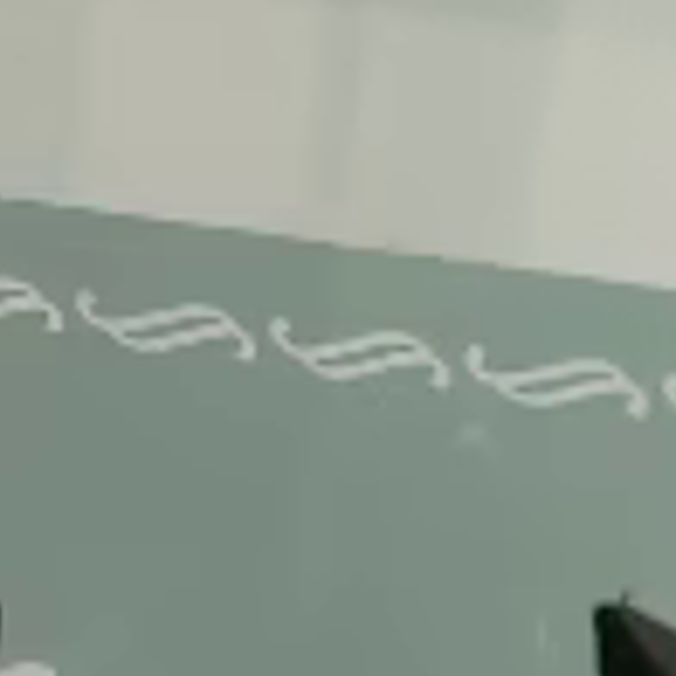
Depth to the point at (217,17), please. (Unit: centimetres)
The point at (217,17) sits about 28.5 centimeters away.
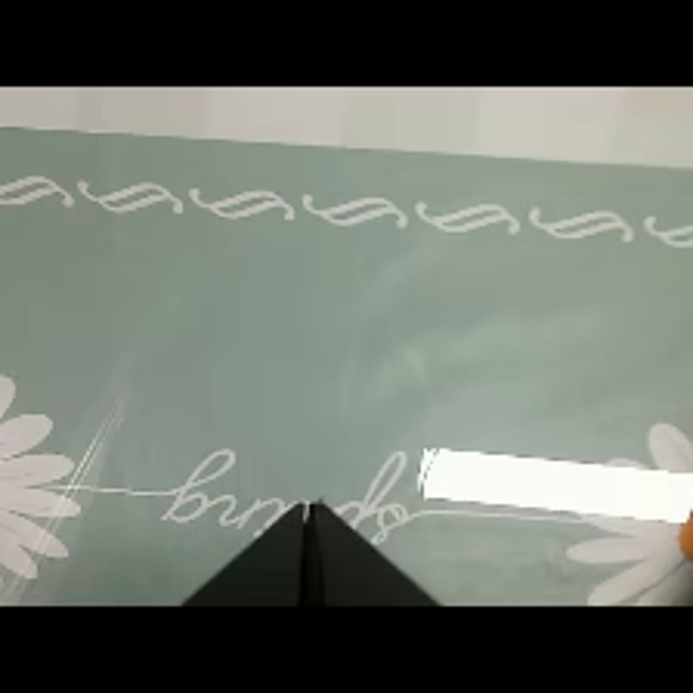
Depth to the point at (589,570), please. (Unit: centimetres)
The point at (589,570) sits about 31.1 centimeters away.
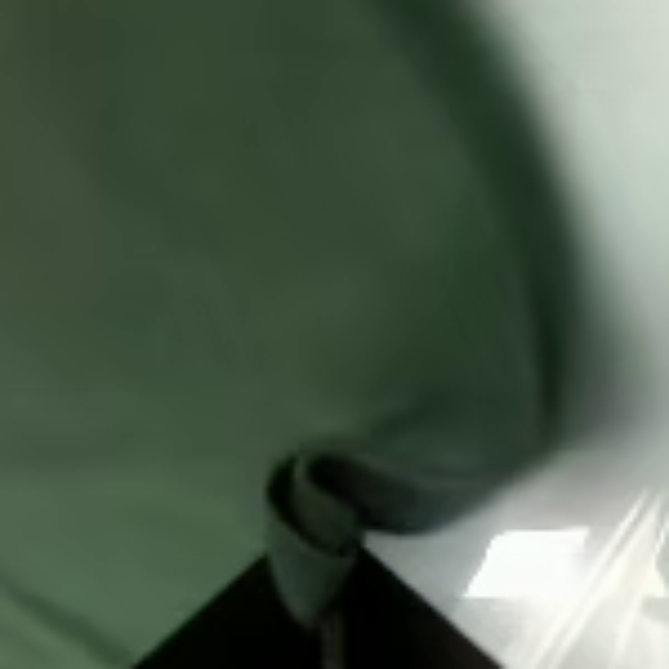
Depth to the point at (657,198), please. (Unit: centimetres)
The point at (657,198) sits about 13.8 centimeters away.
